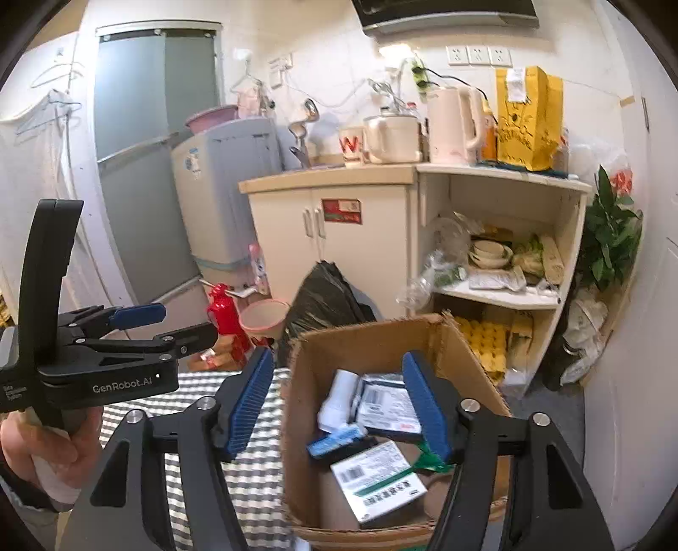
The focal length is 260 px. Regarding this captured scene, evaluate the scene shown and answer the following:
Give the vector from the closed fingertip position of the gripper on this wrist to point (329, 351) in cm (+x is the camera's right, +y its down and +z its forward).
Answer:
(-1.5, 6.2, 25.1)

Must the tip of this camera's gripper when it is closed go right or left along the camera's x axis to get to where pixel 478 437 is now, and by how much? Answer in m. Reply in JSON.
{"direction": "right", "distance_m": 0.042}

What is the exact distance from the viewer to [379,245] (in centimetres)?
79.1

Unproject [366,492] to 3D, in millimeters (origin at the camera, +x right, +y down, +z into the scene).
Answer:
(28, 209, 202)

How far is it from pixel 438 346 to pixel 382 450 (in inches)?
7.58

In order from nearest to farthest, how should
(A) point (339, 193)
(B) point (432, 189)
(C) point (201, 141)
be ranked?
(B) point (432, 189)
(A) point (339, 193)
(C) point (201, 141)

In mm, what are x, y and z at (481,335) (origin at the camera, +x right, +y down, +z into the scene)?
(563, 202, 914)

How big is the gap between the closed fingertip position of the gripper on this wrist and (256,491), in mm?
271

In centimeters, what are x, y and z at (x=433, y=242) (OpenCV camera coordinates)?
(30.5, -13.6, 79.7)

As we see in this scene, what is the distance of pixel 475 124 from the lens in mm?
536

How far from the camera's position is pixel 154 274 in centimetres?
123.8

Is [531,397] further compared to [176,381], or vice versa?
[531,397]

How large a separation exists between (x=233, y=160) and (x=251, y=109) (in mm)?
540

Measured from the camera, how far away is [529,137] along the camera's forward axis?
1.544ft

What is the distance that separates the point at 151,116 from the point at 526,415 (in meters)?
2.32

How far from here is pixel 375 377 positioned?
391 millimetres

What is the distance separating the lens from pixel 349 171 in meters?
0.71

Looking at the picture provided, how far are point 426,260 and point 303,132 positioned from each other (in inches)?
32.99

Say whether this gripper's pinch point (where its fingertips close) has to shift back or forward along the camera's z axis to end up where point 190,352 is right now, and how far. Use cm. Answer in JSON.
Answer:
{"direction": "forward", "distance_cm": 2.2}

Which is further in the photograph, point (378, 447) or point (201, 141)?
point (201, 141)

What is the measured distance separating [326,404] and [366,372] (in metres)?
0.08

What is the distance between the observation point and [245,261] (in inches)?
47.63

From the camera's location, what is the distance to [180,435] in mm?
61

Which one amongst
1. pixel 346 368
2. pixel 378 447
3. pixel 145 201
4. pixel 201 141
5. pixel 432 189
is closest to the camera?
pixel 378 447

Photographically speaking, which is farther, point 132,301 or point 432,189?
point 132,301

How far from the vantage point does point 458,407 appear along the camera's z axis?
0.253ft

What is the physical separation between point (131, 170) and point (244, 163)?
27.01 inches
